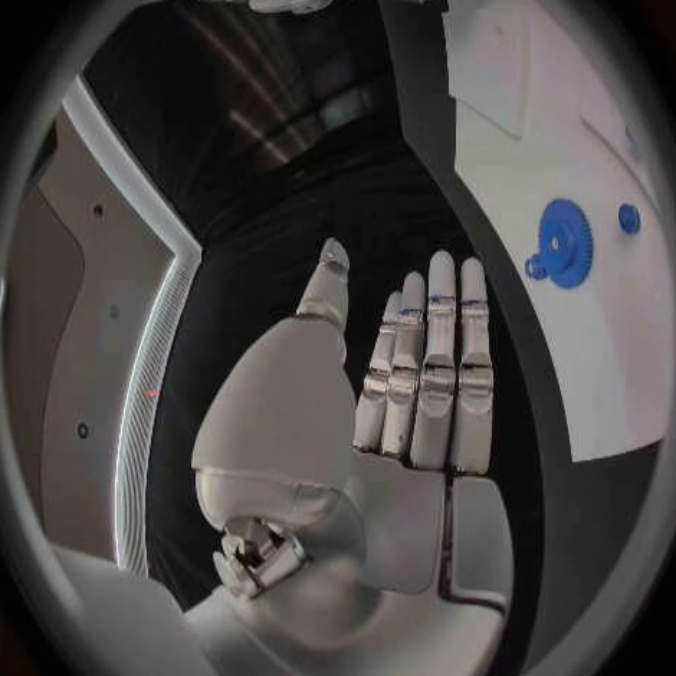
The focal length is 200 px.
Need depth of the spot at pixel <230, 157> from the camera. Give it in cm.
95.2 cm.

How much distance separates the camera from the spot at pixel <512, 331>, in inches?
7.6 in.

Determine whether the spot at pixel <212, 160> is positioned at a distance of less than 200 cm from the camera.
Yes.

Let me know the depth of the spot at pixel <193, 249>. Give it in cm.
133.6 cm.

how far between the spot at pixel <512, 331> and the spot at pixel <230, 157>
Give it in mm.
1526 mm.

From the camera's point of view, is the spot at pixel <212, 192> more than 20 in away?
Yes.

